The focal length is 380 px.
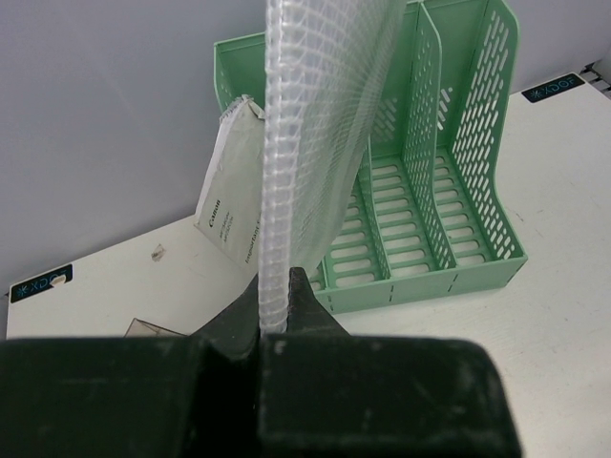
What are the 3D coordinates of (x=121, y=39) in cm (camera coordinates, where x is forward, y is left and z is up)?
(40.4, 19.3, 21.1)

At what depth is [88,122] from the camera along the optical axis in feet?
1.538

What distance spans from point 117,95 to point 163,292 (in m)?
0.297

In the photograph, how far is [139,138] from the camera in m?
0.516

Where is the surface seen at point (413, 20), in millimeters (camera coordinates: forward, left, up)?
(433, -135, 248)

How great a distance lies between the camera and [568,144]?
61.4 cm

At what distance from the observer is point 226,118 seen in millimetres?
396

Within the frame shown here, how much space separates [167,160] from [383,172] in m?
0.350

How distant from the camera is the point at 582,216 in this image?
548 millimetres

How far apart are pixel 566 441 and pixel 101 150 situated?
67.6 cm

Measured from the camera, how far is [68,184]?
1.751ft

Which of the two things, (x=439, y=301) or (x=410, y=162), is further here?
(x=410, y=162)

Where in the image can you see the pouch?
(315,125)

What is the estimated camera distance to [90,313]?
1.954ft

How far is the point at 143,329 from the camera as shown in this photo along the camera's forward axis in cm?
52.7

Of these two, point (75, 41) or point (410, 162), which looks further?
point (410, 162)

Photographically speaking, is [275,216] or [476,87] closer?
[275,216]

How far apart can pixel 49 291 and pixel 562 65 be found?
99.8cm

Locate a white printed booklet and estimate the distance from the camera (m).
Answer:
[230, 215], 0.387 m
